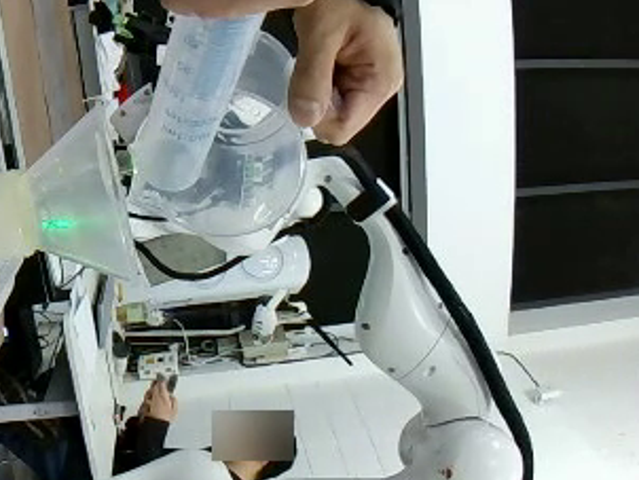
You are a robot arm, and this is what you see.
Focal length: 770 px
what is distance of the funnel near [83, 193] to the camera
Roughly 0.35 m.
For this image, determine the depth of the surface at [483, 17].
Roughly 4.32 m.
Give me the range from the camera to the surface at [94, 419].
Roughly 1.99 m.
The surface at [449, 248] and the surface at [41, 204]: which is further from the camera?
The surface at [449, 248].
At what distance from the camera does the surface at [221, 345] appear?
Roughly 5.13 m.
